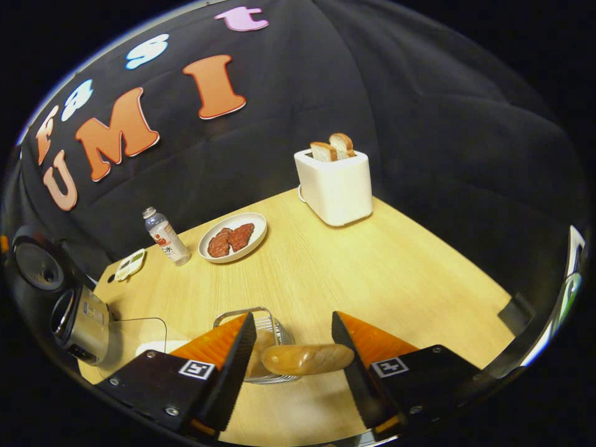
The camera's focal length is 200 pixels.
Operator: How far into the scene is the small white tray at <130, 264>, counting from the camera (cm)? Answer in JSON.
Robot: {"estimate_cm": 57.0}
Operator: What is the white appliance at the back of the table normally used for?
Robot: Toasting bread
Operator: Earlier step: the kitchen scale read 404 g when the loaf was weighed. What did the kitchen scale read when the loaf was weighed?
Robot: 404 g
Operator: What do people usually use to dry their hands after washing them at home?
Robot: A towel
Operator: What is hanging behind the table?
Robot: A black cloth with large coloured letters on it hangs behind the table.
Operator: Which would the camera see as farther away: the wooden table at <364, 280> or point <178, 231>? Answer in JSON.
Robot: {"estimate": "point <178, 231>"}
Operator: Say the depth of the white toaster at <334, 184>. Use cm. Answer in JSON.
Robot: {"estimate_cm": 39.5}
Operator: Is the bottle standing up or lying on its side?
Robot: The bottle is standing upright.
